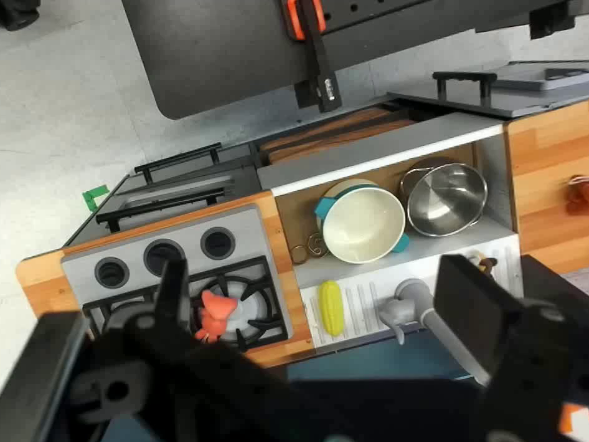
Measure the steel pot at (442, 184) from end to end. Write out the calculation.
True size ≈ 12.6 cm
Edges: (433, 157), (456, 233)
Size in the image = √((456 − 433)² + (233 − 157)²) = 79 px
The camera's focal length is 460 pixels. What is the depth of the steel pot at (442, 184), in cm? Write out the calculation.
Distance from the camera = focal length × true size ÷ size in the image = 460 × 12.6 ÷ 79 = 73.4 cm
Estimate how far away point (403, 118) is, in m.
0.96
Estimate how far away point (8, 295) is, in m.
1.34
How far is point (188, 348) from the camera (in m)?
0.10
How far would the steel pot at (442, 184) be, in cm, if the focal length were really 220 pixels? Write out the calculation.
Distance from the camera = focal length × true size ÷ size in the image = 220 × 12.6 ÷ 79 = 35.1 cm
